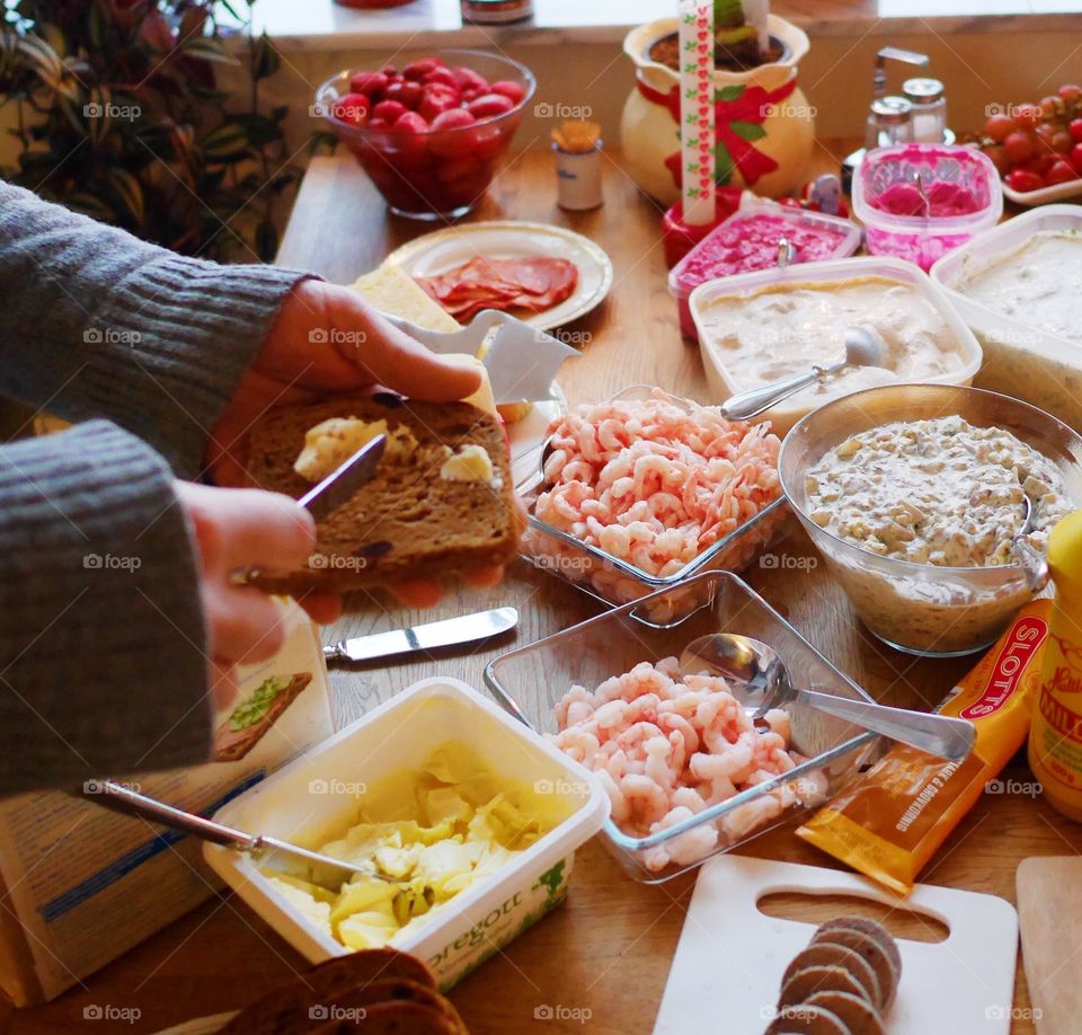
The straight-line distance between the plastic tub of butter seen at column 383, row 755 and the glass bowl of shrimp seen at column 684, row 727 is five inches.
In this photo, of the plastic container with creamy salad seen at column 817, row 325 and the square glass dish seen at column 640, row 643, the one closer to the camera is the square glass dish.
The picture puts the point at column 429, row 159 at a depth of fifty-one inches.
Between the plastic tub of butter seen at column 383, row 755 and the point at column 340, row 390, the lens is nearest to the plastic tub of butter seen at column 383, row 755.
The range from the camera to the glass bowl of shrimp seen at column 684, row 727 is thirty-two inches.
